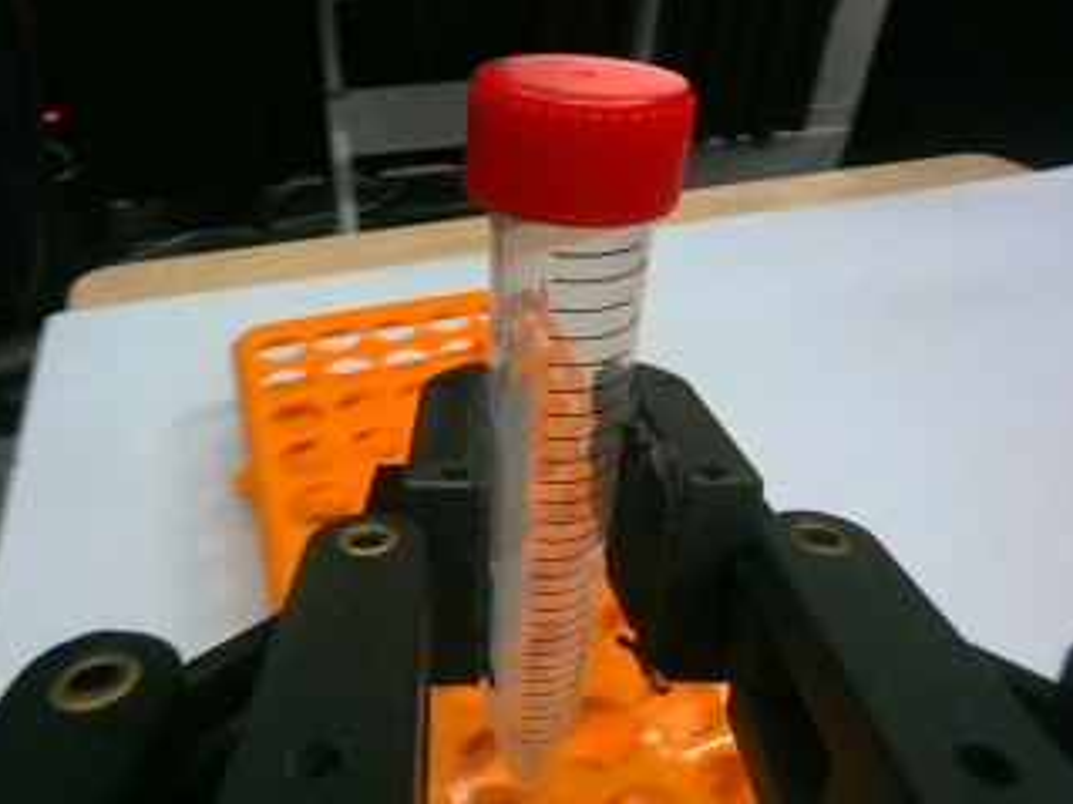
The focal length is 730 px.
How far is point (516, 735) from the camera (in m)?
0.101
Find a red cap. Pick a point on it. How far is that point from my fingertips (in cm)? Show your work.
Where the fingertips would meet: pixel (543, 450), depth ≈ 11.4 cm
Red cap: pixel (576, 119), depth ≈ 5.9 cm
Forward = object depth − fingertip depth = 5.9 − 11.4 = -5.5 cm
Right of the fingertips ≈ -0.2 cm
Down from the fingertips ≈ -3.0 cm
Total distance = √(forward² + right² + down²) = √((-5.5)² + (-0.2)² + (-3.0)²) = 6.3 cm
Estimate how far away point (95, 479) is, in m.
0.293
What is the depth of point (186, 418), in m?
0.325
